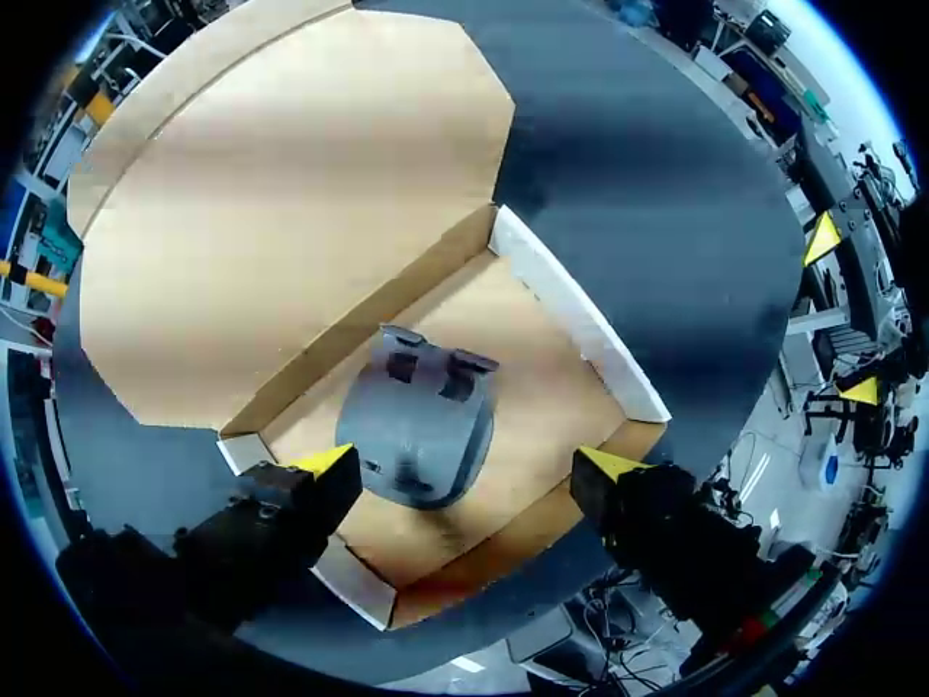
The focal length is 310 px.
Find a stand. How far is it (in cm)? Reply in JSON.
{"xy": [418, 433], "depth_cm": 13.7}
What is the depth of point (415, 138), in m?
0.109
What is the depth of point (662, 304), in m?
0.177
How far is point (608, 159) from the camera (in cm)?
19.1
